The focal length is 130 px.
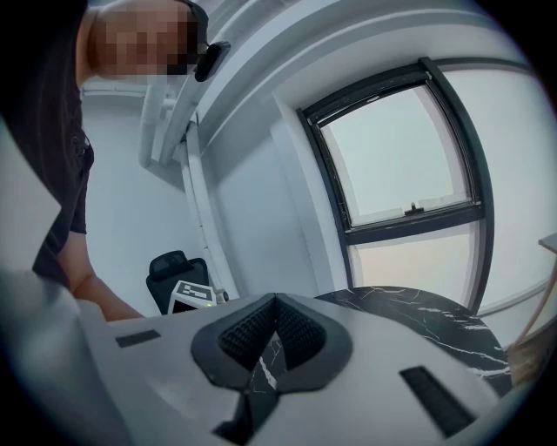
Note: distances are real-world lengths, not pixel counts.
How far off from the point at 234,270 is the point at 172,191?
90.6 centimetres

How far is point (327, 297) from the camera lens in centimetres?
54.5

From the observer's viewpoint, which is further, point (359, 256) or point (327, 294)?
point (359, 256)

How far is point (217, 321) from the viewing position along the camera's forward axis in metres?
0.062

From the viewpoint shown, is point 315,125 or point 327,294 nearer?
point 327,294

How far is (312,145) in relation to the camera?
0.696m

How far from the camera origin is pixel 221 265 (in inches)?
31.19

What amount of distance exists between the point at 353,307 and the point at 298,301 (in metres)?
0.492

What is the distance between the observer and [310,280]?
63.5 centimetres

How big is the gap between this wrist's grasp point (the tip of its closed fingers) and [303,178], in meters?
0.518

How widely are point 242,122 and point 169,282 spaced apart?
46.48 inches

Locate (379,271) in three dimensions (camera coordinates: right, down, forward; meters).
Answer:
(0.639, 0.277, 0.710)

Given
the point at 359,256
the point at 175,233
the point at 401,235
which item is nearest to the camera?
the point at 401,235

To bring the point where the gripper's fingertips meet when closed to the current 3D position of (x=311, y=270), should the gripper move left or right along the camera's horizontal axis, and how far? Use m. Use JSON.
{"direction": "right", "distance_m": 0.162}

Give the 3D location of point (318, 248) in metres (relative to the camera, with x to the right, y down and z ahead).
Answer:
(0.172, 0.091, 0.571)

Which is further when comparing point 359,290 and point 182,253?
point 182,253

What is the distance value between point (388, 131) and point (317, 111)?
43.1 centimetres

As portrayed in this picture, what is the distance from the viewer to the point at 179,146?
0.780 metres

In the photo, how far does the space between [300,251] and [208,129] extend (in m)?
1.120

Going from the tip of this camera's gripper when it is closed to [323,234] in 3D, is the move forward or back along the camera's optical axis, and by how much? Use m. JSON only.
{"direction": "forward", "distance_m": 0.445}

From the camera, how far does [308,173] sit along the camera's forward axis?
22.31 inches

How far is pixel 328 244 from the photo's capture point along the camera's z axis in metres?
0.580

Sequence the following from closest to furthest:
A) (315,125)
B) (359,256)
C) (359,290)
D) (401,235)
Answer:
(359,290) < (401,235) < (315,125) < (359,256)

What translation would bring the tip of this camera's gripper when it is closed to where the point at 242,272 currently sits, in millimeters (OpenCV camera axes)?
(-285, 295, 891)

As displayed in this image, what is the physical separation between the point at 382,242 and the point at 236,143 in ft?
3.569

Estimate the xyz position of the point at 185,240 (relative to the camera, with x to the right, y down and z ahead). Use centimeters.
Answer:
(-80.8, 11.0, 100.5)

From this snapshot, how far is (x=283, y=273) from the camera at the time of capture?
0.733 metres
